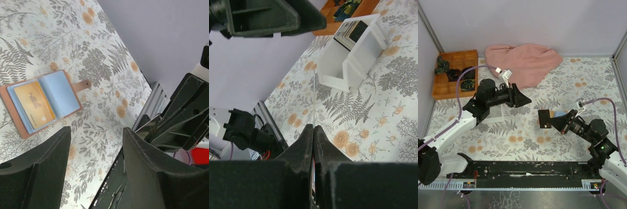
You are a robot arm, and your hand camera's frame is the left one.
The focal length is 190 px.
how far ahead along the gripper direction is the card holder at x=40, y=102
Approximately 16.3 cm.
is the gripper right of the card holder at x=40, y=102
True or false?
True.
